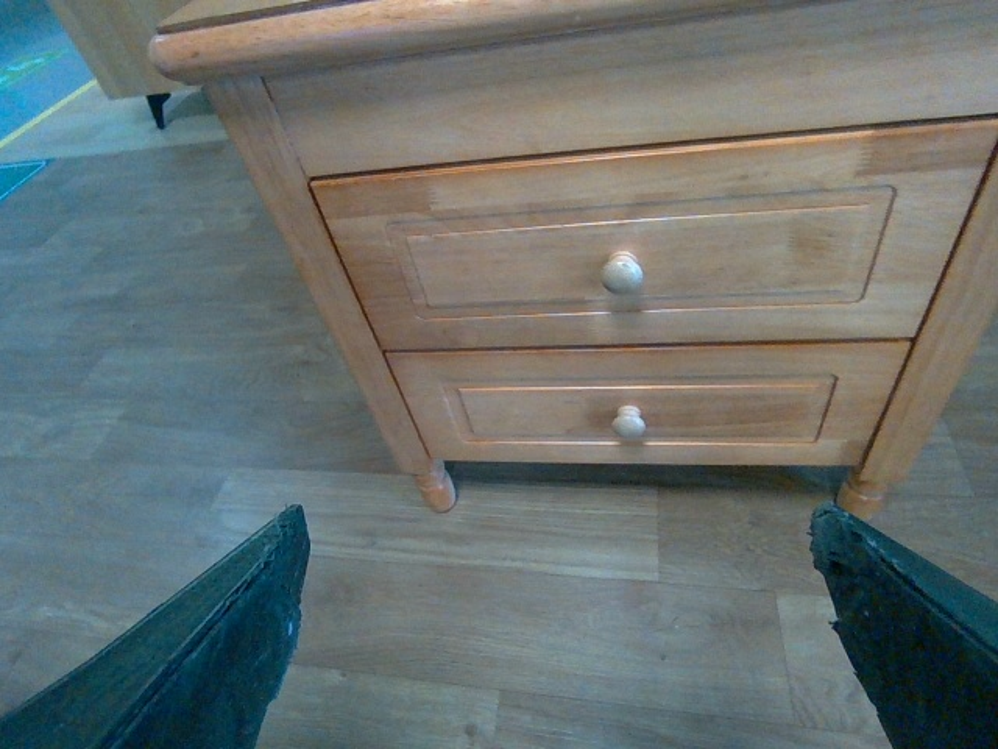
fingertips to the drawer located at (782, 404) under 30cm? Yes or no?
No
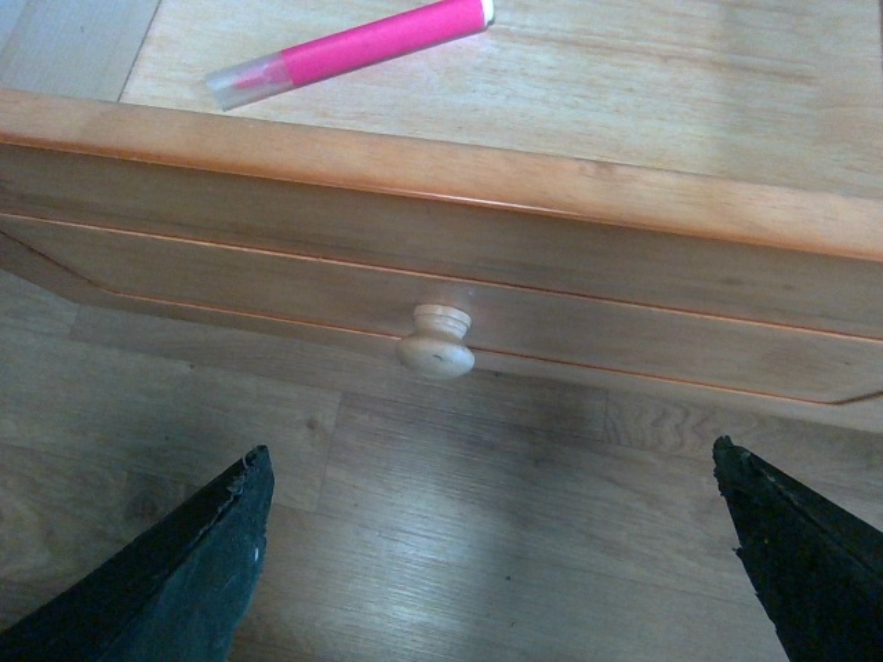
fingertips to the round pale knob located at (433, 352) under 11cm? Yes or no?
Yes
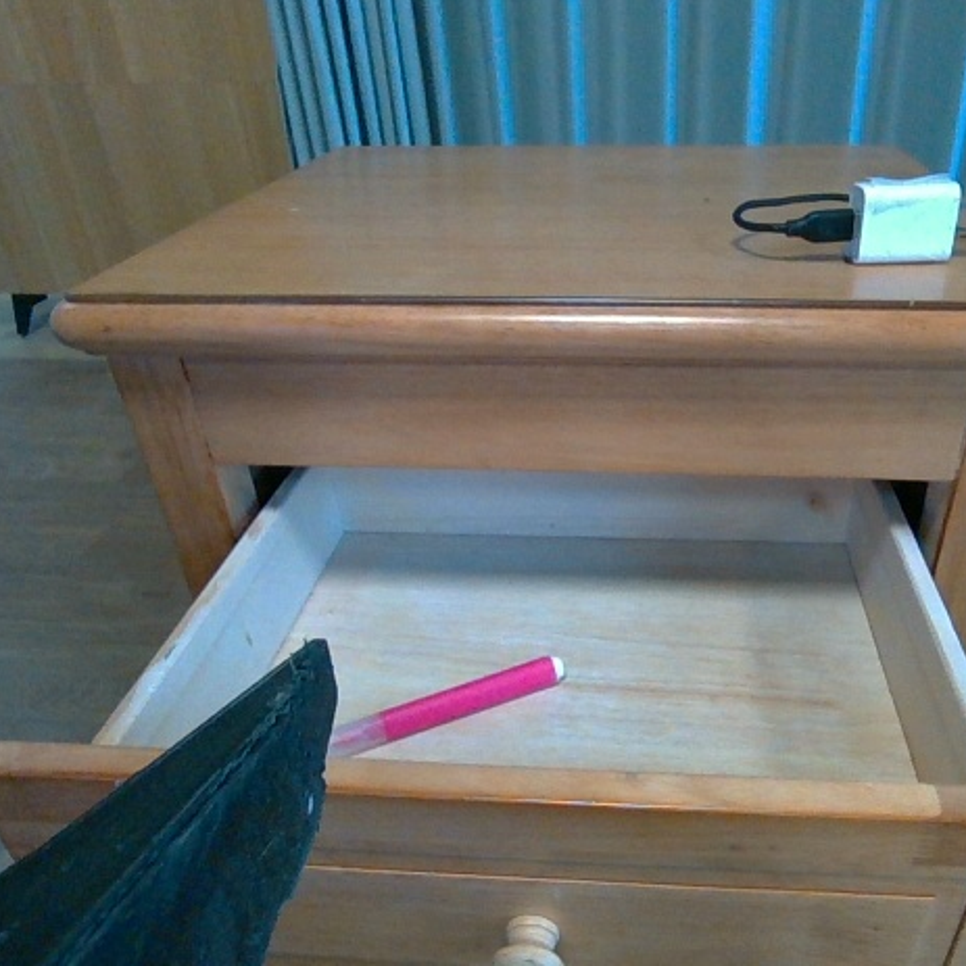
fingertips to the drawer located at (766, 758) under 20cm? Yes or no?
No
